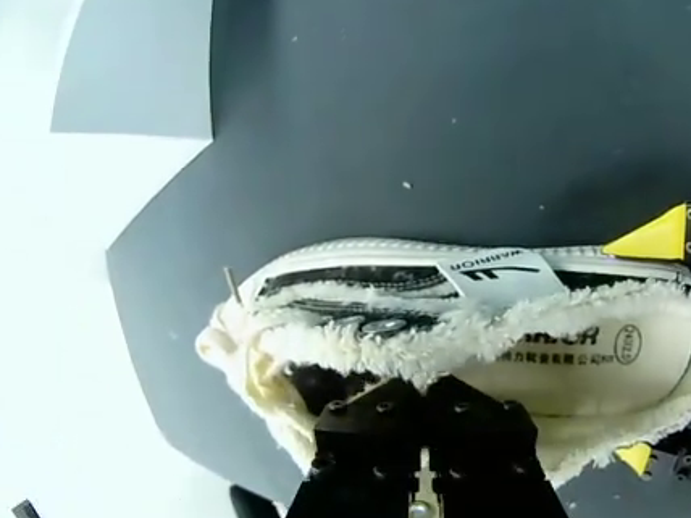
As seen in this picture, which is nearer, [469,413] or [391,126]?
[469,413]

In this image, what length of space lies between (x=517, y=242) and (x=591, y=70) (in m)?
0.092

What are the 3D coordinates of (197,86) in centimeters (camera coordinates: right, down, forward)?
(-13.2, -14.0, 24.2)

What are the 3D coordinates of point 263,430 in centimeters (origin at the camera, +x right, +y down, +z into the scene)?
(-8.3, 15.6, 28.4)

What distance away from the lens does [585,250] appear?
107 millimetres

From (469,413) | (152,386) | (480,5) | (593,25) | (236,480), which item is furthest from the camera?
(152,386)

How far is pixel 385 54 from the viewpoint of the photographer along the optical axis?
165 millimetres

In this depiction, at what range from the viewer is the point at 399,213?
0.174 meters

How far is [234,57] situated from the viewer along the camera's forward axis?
239 millimetres

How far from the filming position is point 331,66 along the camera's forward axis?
0.611 feet

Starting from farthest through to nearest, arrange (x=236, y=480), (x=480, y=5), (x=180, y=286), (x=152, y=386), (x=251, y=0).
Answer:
(x=152, y=386)
(x=236, y=480)
(x=180, y=286)
(x=251, y=0)
(x=480, y=5)

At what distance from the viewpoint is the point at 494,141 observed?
0.140 m

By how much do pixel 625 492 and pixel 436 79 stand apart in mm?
266

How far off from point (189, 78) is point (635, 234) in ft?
1.024

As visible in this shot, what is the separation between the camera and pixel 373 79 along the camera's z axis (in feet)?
0.563

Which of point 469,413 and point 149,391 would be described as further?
point 149,391

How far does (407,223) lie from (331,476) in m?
0.130

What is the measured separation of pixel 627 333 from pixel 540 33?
0.143 m

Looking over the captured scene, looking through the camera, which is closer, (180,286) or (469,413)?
(469,413)

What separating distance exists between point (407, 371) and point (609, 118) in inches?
5.35

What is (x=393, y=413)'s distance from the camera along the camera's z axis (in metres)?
0.085

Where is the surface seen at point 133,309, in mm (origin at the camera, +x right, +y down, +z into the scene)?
(-324, 73, 436)

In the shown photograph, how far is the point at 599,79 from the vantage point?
10.6 centimetres
